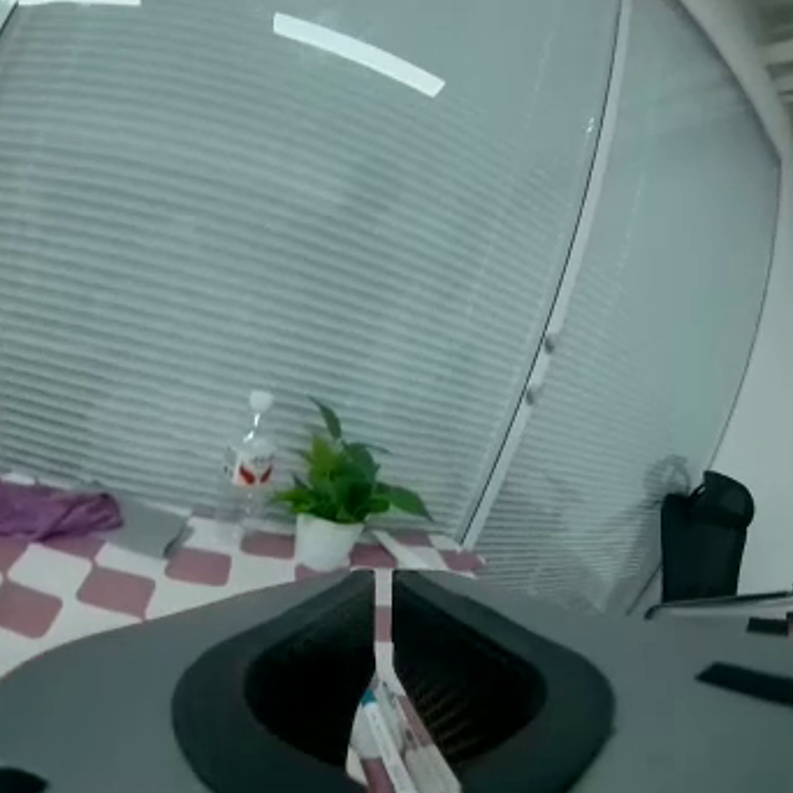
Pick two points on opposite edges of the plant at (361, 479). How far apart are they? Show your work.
True size: about 18.8 cm
Edges: (302, 456), (423, 503)
Size in pixels = sqrt((423 - 302)^2 + (503 - 456)^2) = 130 px
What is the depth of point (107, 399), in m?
0.47
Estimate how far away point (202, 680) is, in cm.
4.5
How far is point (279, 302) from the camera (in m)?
0.51
